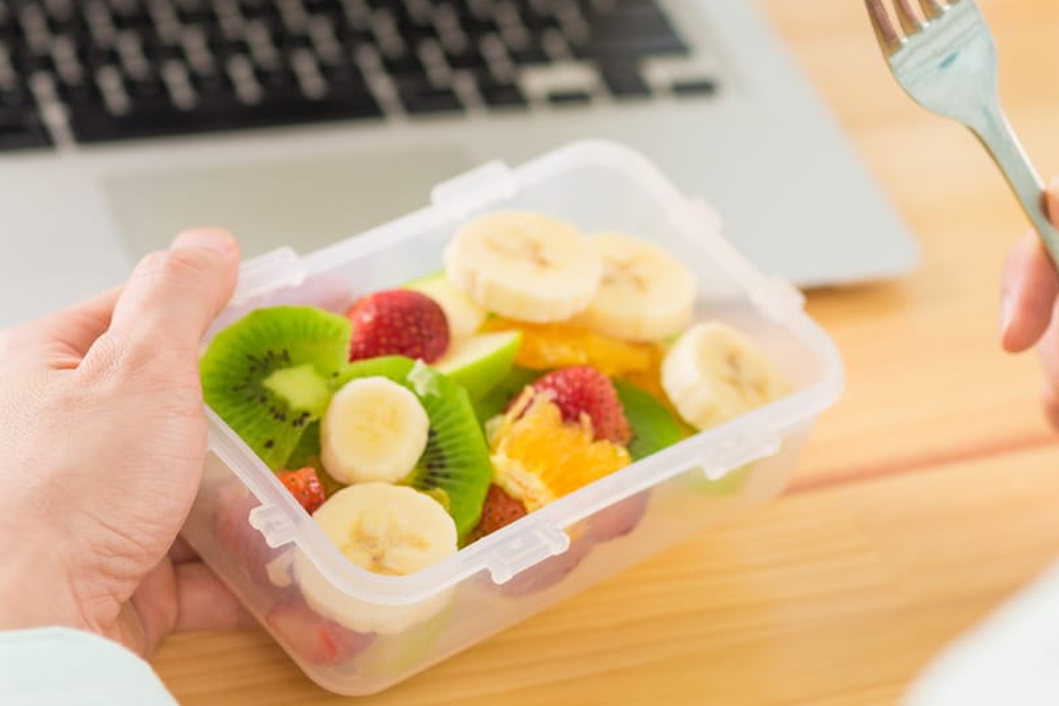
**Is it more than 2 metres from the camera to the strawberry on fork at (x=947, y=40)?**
no

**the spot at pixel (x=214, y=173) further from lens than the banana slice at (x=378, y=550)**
yes

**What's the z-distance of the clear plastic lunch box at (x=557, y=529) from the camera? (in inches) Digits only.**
29

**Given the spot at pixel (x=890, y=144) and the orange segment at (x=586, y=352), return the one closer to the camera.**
orange segment at (x=586, y=352)

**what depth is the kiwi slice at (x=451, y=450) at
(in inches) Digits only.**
30

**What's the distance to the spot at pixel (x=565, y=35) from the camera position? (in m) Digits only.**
1.00

